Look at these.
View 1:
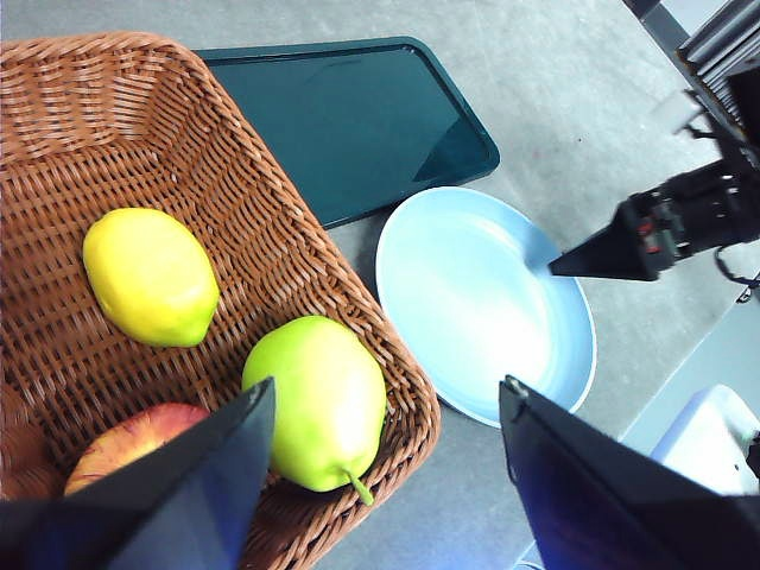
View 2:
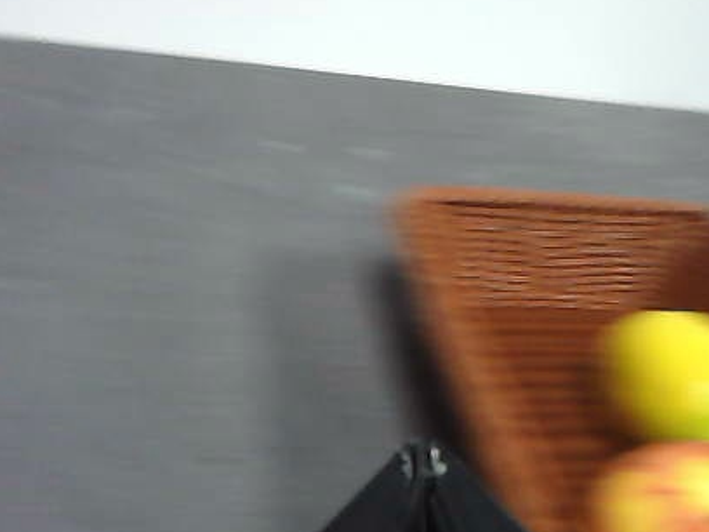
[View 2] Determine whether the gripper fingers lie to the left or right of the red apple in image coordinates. left
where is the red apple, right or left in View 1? left
